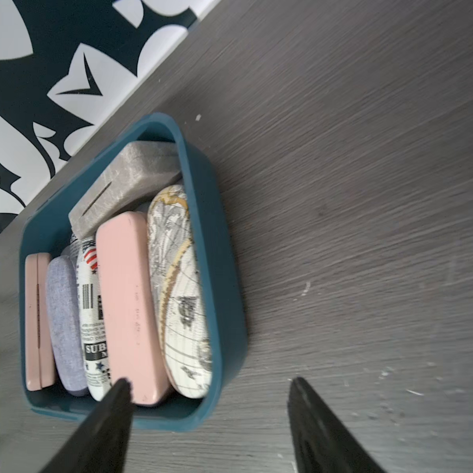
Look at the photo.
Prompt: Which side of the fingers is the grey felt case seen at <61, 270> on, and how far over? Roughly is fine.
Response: It comes to 19 cm to the left.

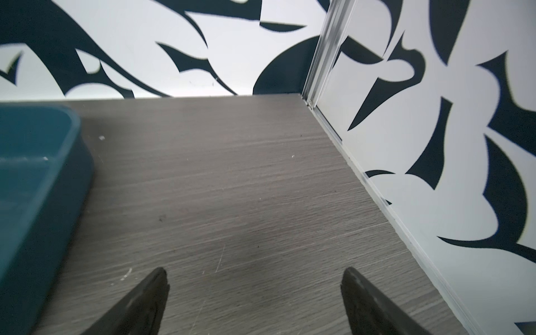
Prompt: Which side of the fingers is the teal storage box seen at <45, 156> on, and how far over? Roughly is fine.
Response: It comes to 28 cm to the left.

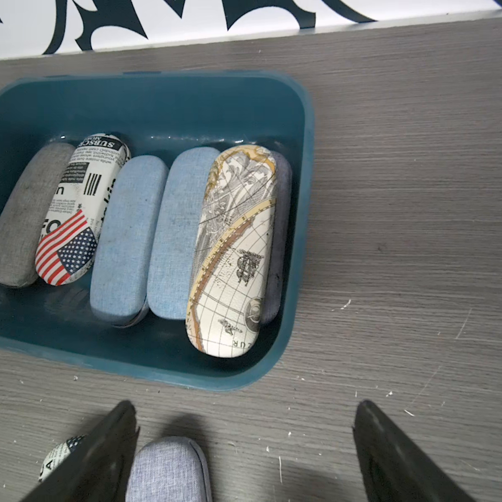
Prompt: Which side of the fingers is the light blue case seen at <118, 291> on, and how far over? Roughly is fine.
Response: It comes to 12 cm to the left.

